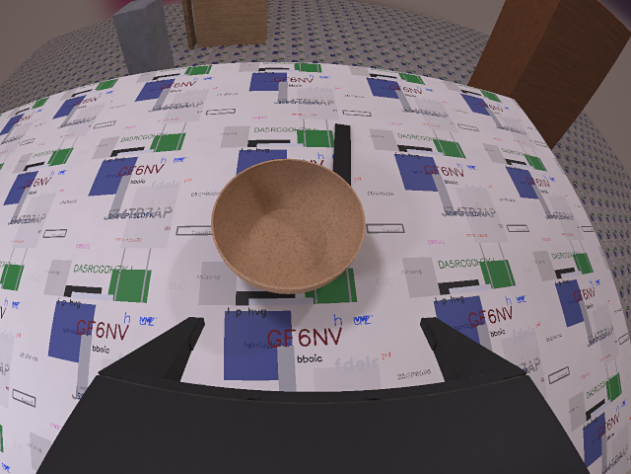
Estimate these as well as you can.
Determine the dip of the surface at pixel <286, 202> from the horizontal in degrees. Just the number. 40
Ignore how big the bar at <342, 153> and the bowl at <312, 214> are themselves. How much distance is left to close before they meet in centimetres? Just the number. 3.5
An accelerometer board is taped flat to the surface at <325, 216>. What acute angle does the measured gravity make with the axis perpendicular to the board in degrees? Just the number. 43
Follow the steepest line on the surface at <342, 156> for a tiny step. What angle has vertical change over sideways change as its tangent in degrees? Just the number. 0
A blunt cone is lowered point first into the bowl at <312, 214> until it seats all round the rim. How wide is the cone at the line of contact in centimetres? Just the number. 14.4
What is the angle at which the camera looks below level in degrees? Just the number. 60
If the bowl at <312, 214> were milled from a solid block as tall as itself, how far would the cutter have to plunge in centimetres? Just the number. 5.2
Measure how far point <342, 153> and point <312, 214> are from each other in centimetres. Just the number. 11.9
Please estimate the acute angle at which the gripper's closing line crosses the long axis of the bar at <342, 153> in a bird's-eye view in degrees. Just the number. 86
